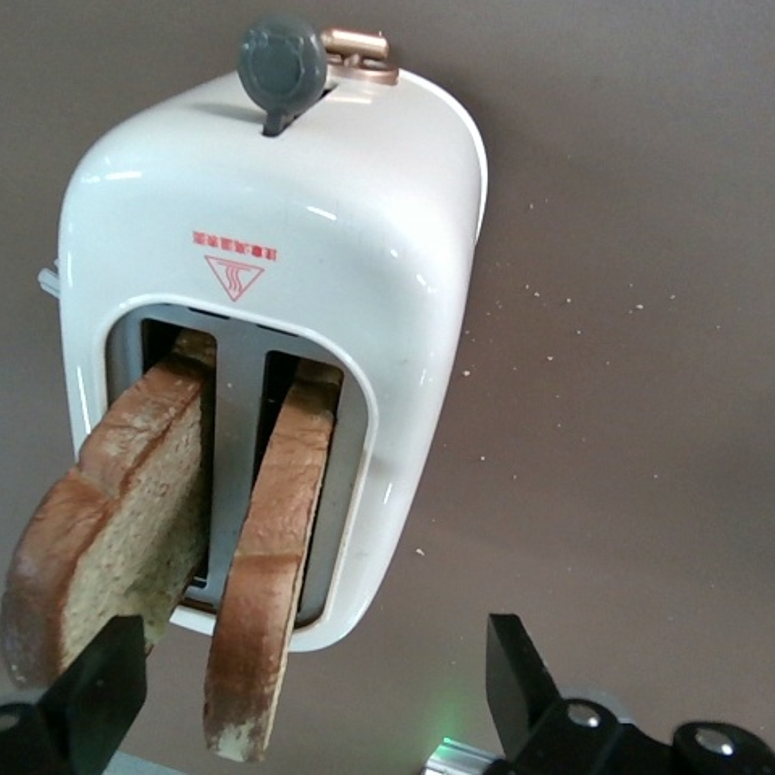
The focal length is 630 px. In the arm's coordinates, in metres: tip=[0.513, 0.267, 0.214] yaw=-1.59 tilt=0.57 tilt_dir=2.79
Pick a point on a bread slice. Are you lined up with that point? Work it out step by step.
Bread slice: pixel (263, 582)
Going straight down, the gripper lands at: (360, 480)
Offset right in the image ≈ -0.016 m
Offset up in the image ≈ 0.009 m (as if seen from straight overhead; perspective puts the point's pixel below the landing spot)
Image right, in the arm's axes = (cos(yaw), sin(yaw)) = (cos(-1.59), sin(-1.59)) = (-0.019, -1.000)
Image up, in the arm's axes = (-sin(yaw), cos(yaw)) = (1.000, -0.019)
Move = offset right × image right + offset up × image up = -0.016 × (-0.019, -1.000) + 0.009 × (1.000, -0.019) = (0.009, 0.016) m
New position = tip + move = (0.513, 0.267) + (0.009, 0.016) = (0.522, 0.283) m
Length of the move = √(0.009² + 0.016²) = 0.018 m
Lined up (within 0.02 m)? 0.018 < 0.02, so yes
